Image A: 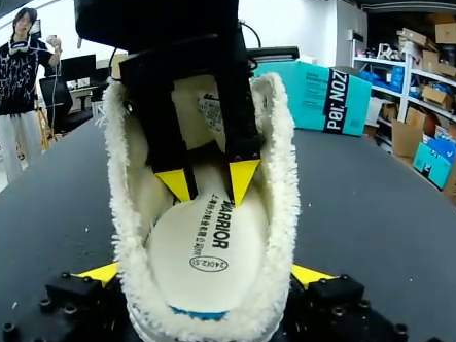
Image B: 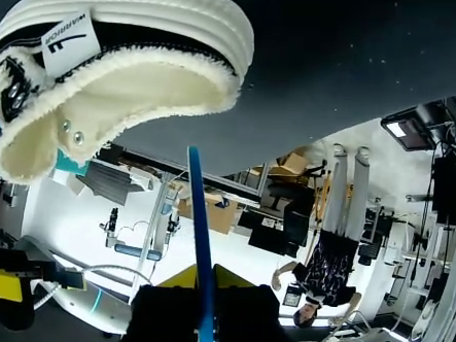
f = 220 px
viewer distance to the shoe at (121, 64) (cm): 8
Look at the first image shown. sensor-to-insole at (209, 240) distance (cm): 10
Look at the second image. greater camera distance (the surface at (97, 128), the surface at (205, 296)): surface at (97, 128)
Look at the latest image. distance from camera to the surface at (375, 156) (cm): 174
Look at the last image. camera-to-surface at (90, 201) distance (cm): 300
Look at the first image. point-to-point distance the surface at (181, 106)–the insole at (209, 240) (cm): 9
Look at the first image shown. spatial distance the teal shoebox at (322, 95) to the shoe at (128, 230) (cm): 46
